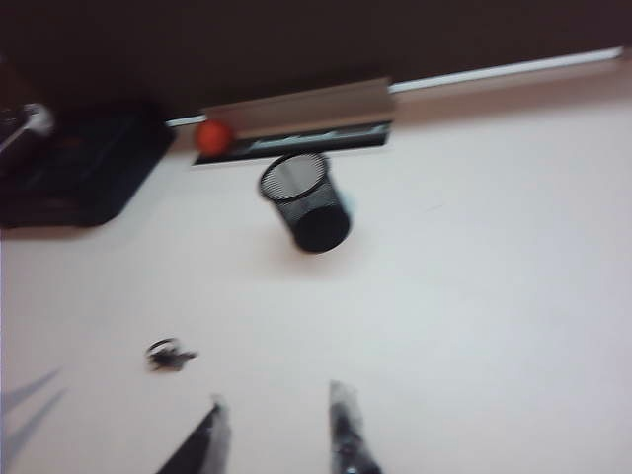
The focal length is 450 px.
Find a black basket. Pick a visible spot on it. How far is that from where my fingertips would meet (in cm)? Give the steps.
Where the fingertips would meet: at (279, 410), depth ≈ 9.6 cm
Black basket: at (304, 200), depth ≈ 50.8 cm
Forward = object depth − fingertip depth = 50.8 − 9.6 = 41.2 cm
Right of the fingertips ≈ -1.0 cm
Down from the fingertips ≈ -7.6 cm
Straight-line distance = √(forward² + right² + down²) = √(41.2² + (-1.0)² + (-7.6)²) = 41.9 cm
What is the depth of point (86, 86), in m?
0.93
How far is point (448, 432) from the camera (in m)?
0.38
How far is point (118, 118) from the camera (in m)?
0.86
